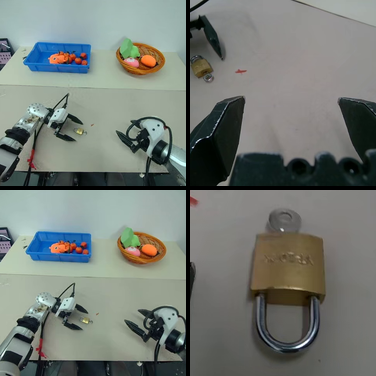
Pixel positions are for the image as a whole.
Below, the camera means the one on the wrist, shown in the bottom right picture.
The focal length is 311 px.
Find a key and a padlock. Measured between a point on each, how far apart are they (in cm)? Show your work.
Key: at (284, 219), depth ~ 11.7 cm
Padlock: at (286, 270), depth ~ 9.4 cm
Offset in the image plane ~ 1.8 cm
Depth offset = 11.7 - 9.4 = 2.3 cm
Distance = sqrt(offset in the image plane**2 + depth offset**2) = sqrt(1.8**2 + 2.3**2) = 2.9 cm
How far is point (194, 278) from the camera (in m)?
0.105
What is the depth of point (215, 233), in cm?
11.7
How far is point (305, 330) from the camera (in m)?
0.095
